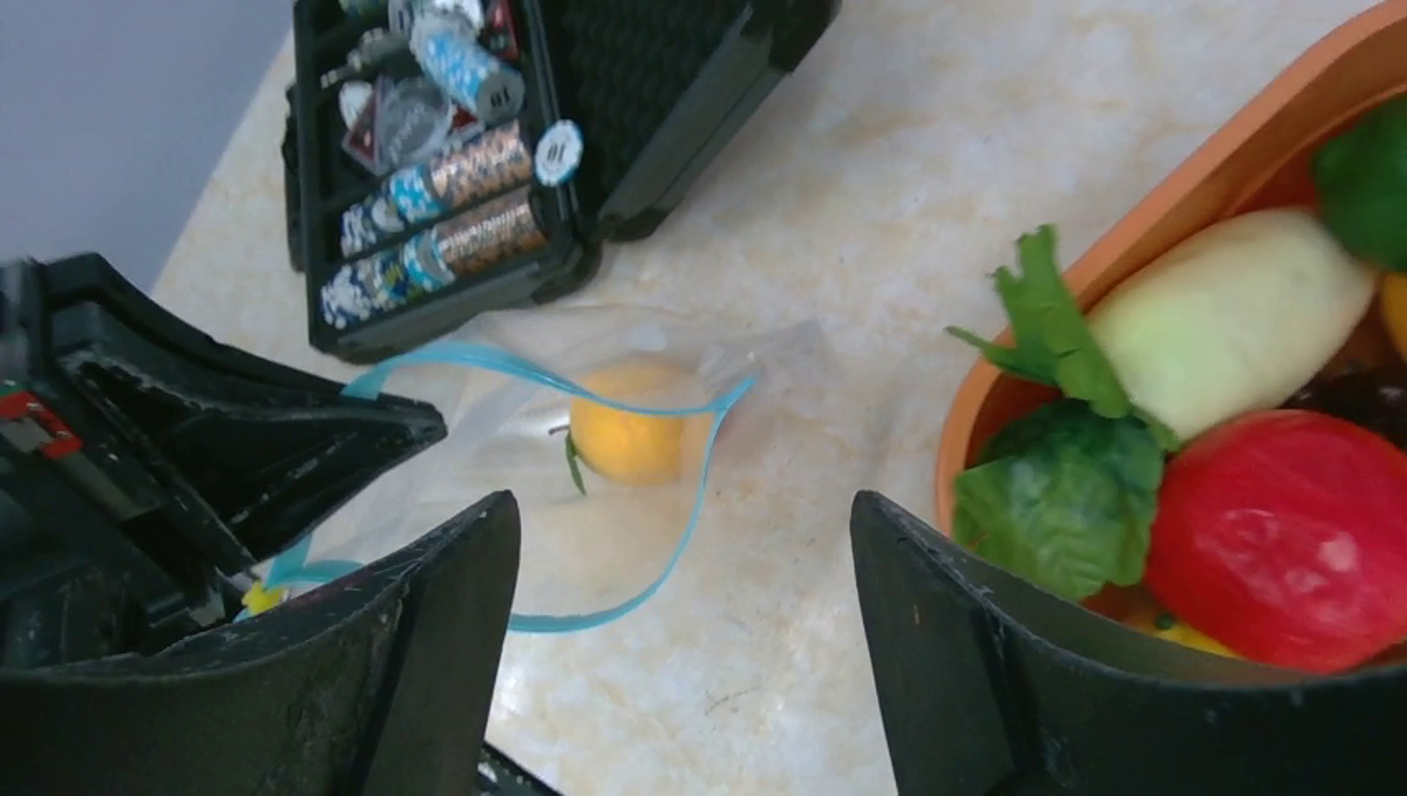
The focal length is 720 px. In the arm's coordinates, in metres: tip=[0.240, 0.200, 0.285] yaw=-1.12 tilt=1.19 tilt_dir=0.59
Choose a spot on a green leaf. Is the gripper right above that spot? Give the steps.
Green leaf: at (1057, 493)
Going straight down, the gripper lands at: (845, 578)
Offset right in the image ≈ 0.087 m
Offset up in the image ≈ 0.015 m
Image right, in the arm's axes = (cos(yaw), sin(yaw)) = (cos(-1.12), sin(-1.12)) = (0.436, -0.900)
Image up, in the arm's axes = (-sin(yaw), cos(yaw)) = (0.900, 0.436)
Move = offset right × image right + offset up × image up = 0.087 × (0.436, -0.900) + 0.015 × (0.900, 0.436) = (0.051, -0.072) m
Target = tip + move = (0.240, 0.200) + (0.051, -0.072) = (0.291, 0.128) m
Distance to move = √(0.051² + (-0.072)²) = 0.088 m
Lined up (within 0.02 m)? 0.088 ≥ 0.02, so no
